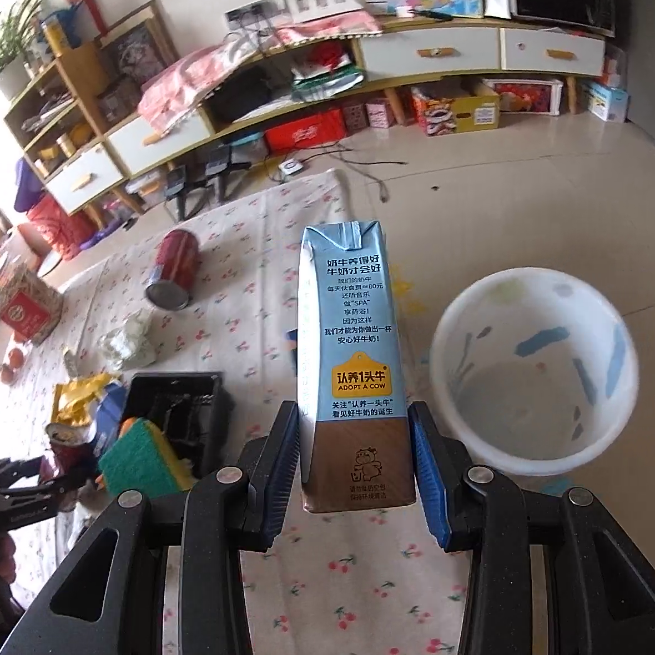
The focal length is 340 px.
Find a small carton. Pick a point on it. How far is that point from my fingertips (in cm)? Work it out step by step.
Where the fingertips would meet: pixel (358, 418), depth ≈ 12.9 cm
Small carton: pixel (351, 388), depth ≈ 11.3 cm
Ahead = object depth − fingertip depth = 11.3 − 12.9 = -1.6 cm
Right of the fingertips ≈ -0.2 cm
Down from the fingertips ≈ -1.5 cm
Straight-line distance = √(ahead² + right² + down²) = √((-1.6)² + (-0.2)² + (-1.5)²) = 2.2 cm
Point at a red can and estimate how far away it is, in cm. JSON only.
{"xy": [169, 285], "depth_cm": 31.6}
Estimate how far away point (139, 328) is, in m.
0.294
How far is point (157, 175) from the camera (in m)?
1.056
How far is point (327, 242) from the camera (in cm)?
13.8
